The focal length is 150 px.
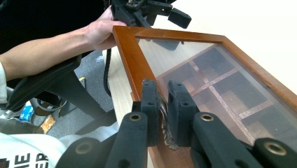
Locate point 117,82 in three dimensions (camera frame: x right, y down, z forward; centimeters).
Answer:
(-8.0, -0.6, 40.7)

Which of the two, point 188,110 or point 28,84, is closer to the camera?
point 188,110

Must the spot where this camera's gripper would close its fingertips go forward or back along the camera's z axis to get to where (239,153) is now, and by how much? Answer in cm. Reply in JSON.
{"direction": "back", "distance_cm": 6.1}

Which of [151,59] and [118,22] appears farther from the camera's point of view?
[118,22]

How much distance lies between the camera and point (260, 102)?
18.5 cm

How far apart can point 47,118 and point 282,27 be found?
2133mm

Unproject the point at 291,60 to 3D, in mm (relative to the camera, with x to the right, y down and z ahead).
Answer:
(242, -40, 256)

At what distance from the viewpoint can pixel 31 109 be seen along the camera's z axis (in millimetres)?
1973

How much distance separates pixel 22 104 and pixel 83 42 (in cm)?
30.6

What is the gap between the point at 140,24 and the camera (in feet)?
0.774

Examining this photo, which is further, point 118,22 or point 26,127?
point 26,127

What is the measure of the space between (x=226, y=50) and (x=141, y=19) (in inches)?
5.77

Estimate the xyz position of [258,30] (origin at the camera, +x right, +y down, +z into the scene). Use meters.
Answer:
(0.226, -0.111, 0.309)

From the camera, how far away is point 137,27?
22.4 centimetres

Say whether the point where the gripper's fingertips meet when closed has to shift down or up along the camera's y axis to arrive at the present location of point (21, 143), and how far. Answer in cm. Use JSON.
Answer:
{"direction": "down", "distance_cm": 12.0}

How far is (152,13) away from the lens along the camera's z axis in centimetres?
28.3

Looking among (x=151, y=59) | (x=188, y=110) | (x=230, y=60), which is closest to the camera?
(x=188, y=110)

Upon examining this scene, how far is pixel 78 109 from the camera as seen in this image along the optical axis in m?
1.627

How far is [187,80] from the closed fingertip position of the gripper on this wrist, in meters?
0.083

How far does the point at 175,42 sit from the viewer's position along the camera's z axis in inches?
8.96

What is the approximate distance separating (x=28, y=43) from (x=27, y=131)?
1.947 metres

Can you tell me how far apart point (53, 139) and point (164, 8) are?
0.407 m

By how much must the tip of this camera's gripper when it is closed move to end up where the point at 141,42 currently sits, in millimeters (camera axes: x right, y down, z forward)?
(-18, -65, 96)

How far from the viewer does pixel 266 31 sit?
301mm

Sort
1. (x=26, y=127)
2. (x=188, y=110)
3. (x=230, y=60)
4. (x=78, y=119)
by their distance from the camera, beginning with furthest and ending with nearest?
(x=26, y=127)
(x=78, y=119)
(x=230, y=60)
(x=188, y=110)

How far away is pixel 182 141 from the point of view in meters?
0.085

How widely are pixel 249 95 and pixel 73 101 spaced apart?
50.2 cm
